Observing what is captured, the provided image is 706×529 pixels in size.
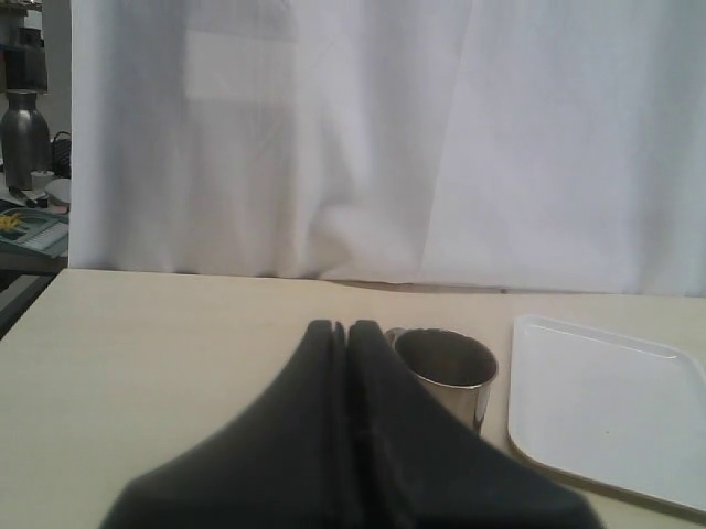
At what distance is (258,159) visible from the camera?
2.099ft

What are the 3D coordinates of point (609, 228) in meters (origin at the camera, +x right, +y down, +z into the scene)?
(0.345, -0.014, 0.729)

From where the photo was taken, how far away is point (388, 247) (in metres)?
0.690

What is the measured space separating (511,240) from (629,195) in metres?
0.165

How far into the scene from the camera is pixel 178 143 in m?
0.625

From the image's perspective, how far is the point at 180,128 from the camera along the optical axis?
24.37 inches

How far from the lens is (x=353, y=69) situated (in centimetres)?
61.6

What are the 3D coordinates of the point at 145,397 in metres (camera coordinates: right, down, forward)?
(-0.174, 0.134, 0.465)

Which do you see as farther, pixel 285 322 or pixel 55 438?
pixel 285 322

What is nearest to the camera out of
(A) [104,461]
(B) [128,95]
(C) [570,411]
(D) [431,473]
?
(D) [431,473]

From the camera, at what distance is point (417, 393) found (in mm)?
85

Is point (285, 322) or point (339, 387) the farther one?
point (285, 322)

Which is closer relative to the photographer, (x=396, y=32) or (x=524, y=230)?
(x=396, y=32)

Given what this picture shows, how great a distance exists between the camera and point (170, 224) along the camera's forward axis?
662 millimetres

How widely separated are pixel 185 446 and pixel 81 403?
10.4cm

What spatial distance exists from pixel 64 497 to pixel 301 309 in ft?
1.036

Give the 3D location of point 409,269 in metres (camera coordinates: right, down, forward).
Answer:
(0.077, 0.039, 0.702)

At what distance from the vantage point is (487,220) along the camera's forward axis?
0.696m

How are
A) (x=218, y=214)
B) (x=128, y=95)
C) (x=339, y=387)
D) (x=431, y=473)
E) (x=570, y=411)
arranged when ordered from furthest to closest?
(x=218, y=214) → (x=128, y=95) → (x=570, y=411) → (x=339, y=387) → (x=431, y=473)

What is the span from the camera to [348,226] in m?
0.676

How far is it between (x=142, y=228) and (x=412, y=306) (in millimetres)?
341

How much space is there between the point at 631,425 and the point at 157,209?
0.548 m

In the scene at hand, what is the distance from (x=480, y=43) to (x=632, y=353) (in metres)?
0.390
